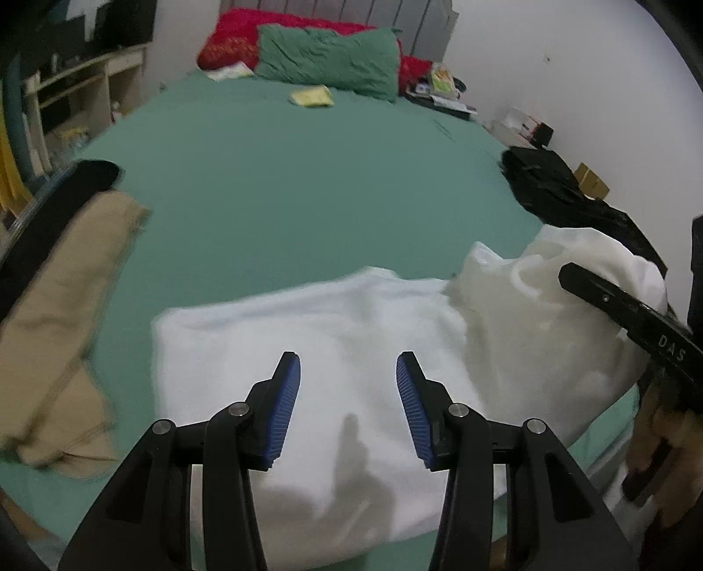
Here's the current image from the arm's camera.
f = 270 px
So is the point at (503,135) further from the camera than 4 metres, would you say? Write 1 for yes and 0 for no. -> 0
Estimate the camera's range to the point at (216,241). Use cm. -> It's roughly 27.2 centimetres from the lens.
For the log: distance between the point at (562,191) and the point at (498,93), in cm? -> Looks like 180.6 centimetres.
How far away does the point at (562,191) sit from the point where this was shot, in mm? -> Approximately 516 millimetres.
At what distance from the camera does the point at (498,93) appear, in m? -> It's roughly 1.532 metres from the lens.
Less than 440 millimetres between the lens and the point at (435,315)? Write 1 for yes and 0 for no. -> 1
